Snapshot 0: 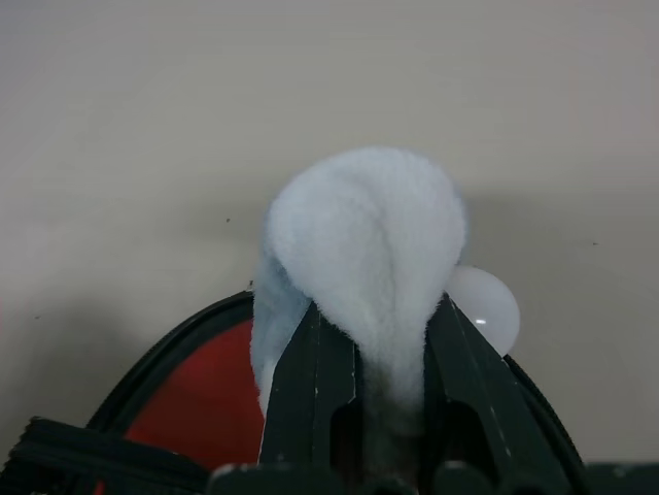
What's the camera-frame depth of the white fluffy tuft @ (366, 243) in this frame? That's 6.8 cm.
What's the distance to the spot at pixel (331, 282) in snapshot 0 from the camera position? Depth: 6.8 cm.
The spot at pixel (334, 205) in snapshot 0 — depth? Depth: 7.1 cm.
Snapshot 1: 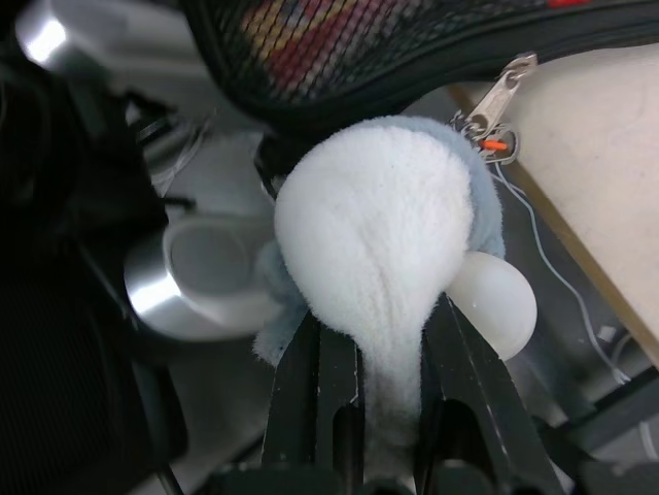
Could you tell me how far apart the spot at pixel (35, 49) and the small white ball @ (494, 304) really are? Roughly 33.8 cm in a straight line.
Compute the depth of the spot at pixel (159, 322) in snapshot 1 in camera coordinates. It's roughly 26.6 cm from the lens.
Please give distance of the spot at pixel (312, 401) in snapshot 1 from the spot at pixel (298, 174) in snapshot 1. It's about 4.0 cm.
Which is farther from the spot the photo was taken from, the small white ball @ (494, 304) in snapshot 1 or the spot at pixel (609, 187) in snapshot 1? The spot at pixel (609, 187) in snapshot 1 is further away.
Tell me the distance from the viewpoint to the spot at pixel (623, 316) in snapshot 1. Looks like 15.6 cm.
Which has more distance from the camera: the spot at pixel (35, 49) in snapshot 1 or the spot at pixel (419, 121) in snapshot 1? The more distant is the spot at pixel (35, 49) in snapshot 1.
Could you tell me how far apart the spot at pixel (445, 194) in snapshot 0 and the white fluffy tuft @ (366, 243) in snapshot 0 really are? It comes to 1.9 cm.
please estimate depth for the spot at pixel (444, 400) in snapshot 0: Around 5.9 cm.
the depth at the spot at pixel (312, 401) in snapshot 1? Depth: 6.1 cm.
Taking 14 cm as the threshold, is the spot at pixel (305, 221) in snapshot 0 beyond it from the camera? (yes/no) No
